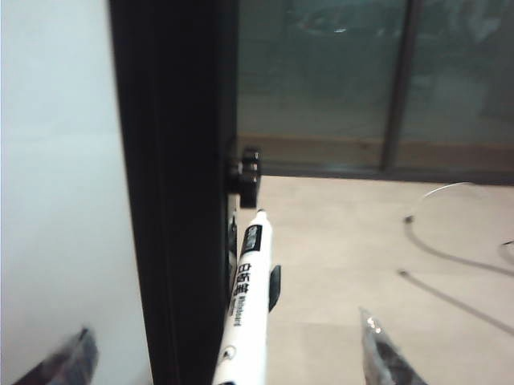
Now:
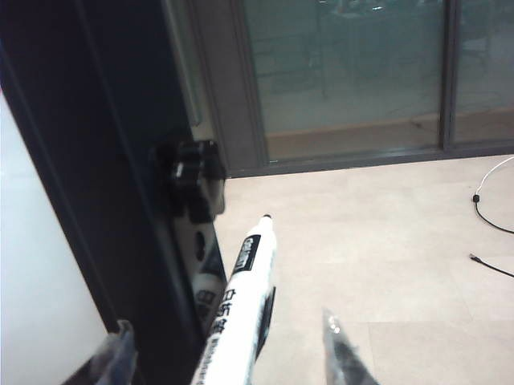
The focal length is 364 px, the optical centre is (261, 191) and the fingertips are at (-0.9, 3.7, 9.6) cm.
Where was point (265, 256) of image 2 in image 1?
[267, 242]
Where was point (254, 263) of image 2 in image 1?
[261, 246]
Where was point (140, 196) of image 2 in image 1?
[218, 183]
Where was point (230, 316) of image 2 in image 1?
[249, 282]
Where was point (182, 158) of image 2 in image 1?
[241, 160]
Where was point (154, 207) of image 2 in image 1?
[223, 191]
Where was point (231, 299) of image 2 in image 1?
[249, 270]
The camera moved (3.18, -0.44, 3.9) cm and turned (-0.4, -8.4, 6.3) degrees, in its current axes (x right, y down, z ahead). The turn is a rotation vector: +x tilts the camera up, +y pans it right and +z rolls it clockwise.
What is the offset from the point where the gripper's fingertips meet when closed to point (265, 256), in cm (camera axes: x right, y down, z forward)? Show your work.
In image 1: (267, 242)
Lens distortion: small
Corrected for the turn = (267, 242) rotated by (0.4, 8.4, -6.3) degrees = (326, 236)
Parallax in x = 326 - 265 = 61 px
Pixels from centre = 326 - 261 = 65 px
Depth = (focal length · move right - pixels from centre · move ahead) / parallax = (364 · 3.18 - 65 · 3.9) / 61 = (1157.52 - 253.5) / 61 = 904.02 / 61 = 14.8 cm
Right of the camera = (x - centre x) · depth / focal length = (265 - 261) · 14.8 / 364 = 0.2 cm
Down from the camera = (y - centre y) · depth / focal length = (256 - 191) · 14.8 / 364 = 2.6 cm
Offset = (right, down, depth) - fingertips = (0.2, 2.6, 14.8) - (-0.9, 3.7, 9.6) = (1.1, -1.1, 5.2) cm
Would closing now pinch that exact spot? no
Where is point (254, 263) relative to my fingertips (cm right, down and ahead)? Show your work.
In image 1: (261, 246)
Lens distortion: small
Corrected for the turn = (261, 246) rotated by (0.4, 8.4, -6.3) degrees = (321, 241)
Parallax in x = 321 - 254 = 67 px
Pixels from centre = 321 - 261 = 60 px
Depth = (focal length · move right - pixels from centre · move ahead) / parallax = (364 · 3.18 - 60 · 3.9) / 67 = (1157.52 - 234) / 67 = 923.52 / 67 = 13.8 cm
Right of the camera = (x - centre x) · depth / focal length = (254 - 261) · 13.8 / 364 = -0.3 cm
Down from the camera = (y - centre y) · depth / focal length = (263 - 191) · 13.8 / 364 = 2.7 cm
Offset = (right, down, depth) - fingertips = (-0.3, 2.7, 13.8) - (-0.9, 3.7, 9.6) = (0.6, -1.0, 4.2) cm
Would closing now pinch that exact spot? no
